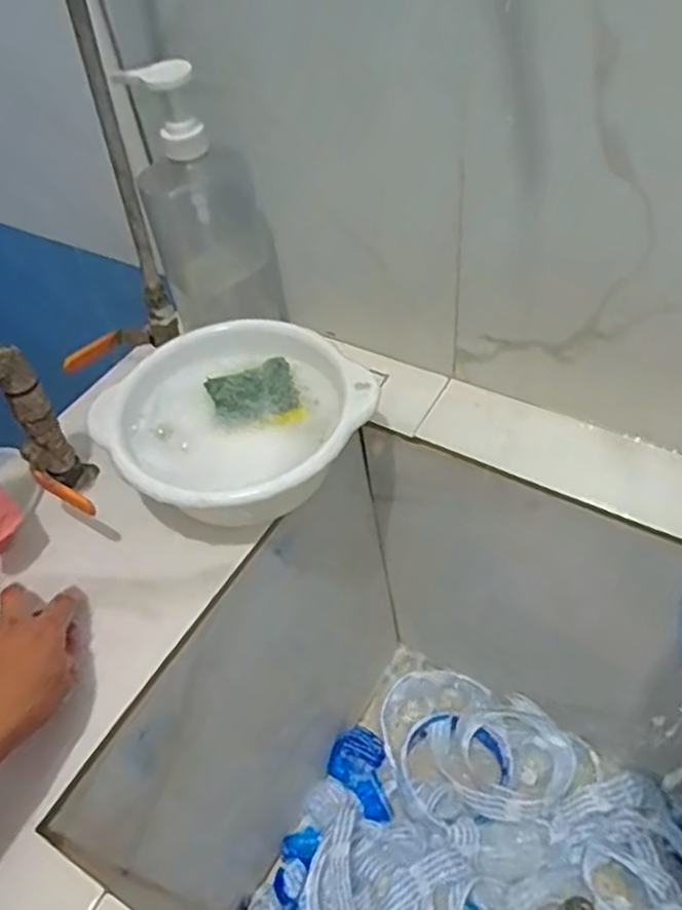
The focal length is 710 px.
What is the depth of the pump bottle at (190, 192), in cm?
61.1
